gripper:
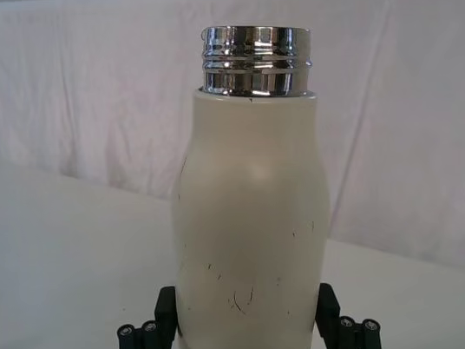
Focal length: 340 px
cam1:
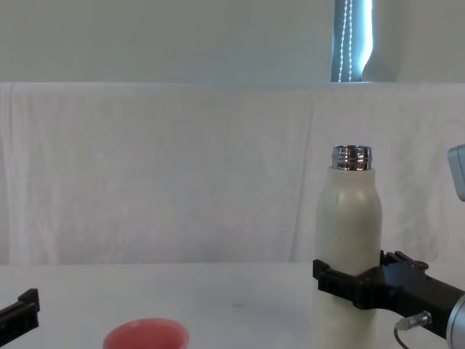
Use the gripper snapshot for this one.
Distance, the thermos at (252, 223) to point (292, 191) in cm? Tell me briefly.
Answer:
About 2 cm.
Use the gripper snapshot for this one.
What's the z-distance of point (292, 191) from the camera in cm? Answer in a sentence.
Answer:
It's about 12 cm away.
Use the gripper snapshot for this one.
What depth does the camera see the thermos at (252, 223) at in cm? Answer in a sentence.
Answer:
Its depth is about 12 cm.
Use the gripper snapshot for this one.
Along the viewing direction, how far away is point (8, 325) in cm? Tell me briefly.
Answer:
Approximately 28 cm.
